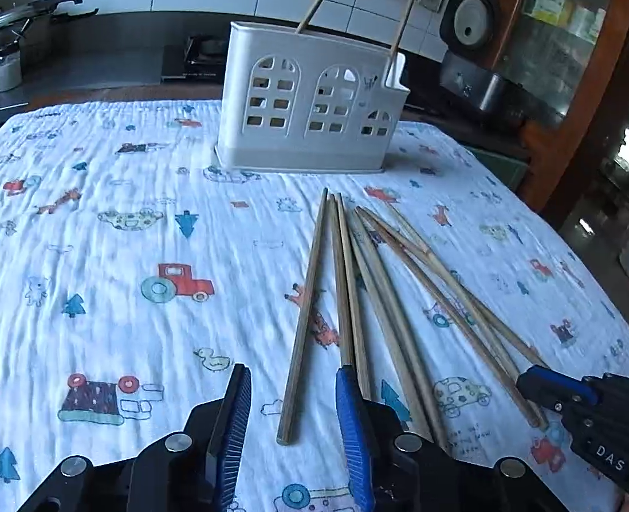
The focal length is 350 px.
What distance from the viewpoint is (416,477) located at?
62 mm

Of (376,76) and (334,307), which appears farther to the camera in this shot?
(376,76)

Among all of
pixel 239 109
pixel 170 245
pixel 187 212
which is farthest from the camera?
pixel 239 109

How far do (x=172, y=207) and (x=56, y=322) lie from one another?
0.135 metres

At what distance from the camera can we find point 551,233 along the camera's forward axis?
0.454m

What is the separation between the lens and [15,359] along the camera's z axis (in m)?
0.138

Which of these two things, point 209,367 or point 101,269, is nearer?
point 209,367

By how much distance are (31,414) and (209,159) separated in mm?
290

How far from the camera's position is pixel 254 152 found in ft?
1.110

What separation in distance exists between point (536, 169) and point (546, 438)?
1127mm

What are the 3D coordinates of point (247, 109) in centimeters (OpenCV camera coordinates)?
(-6.1, -13.7, 30.5)

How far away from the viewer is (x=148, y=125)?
38.6 centimetres

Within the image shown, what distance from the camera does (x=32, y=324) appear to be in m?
0.158

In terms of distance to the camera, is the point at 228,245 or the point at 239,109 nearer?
the point at 228,245

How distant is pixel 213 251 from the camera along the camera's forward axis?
0.243 meters

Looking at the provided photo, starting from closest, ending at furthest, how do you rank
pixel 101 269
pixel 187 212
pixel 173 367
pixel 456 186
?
pixel 173 367
pixel 101 269
pixel 187 212
pixel 456 186

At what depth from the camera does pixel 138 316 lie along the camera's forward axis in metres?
0.187

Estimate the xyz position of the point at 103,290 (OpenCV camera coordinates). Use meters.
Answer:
(-0.132, 0.019, 0.193)

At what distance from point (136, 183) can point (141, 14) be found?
2.981ft

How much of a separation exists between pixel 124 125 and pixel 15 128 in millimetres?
180

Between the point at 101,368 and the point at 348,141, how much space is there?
31.5cm

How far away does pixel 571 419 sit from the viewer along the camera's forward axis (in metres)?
0.156

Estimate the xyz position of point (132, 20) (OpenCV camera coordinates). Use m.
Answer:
(-0.527, -0.730, 0.787)
